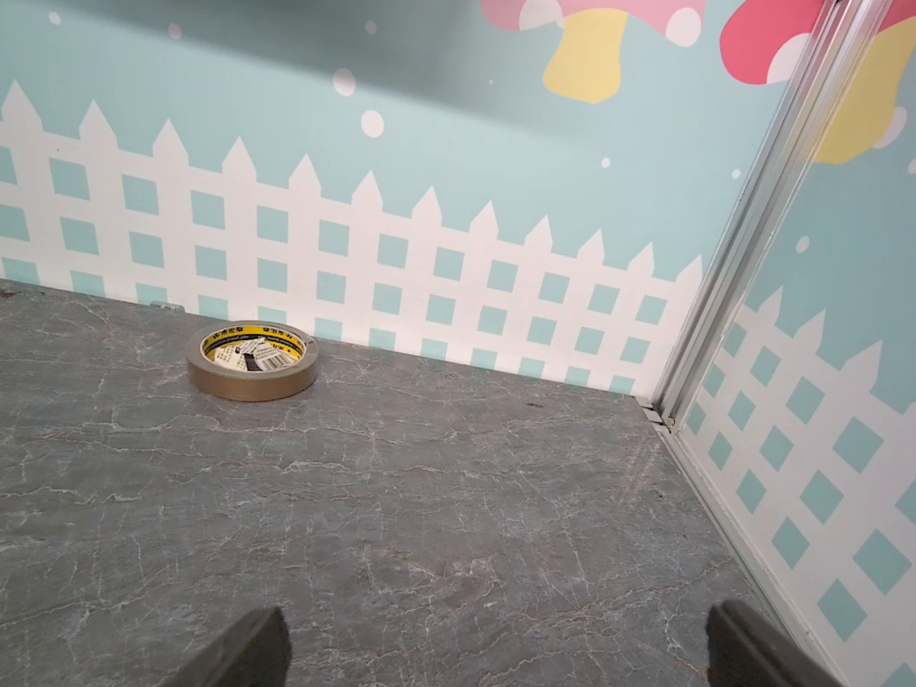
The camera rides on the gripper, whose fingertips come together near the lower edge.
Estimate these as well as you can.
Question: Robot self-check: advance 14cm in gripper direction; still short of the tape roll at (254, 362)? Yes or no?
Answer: yes

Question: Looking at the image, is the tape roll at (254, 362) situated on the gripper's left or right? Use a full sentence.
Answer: Relative to the gripper, the tape roll at (254, 362) is on the left.

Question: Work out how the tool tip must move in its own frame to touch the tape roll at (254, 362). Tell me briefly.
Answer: Move 21.1cm to the left, 6.6cm down and 28.9cm forward.

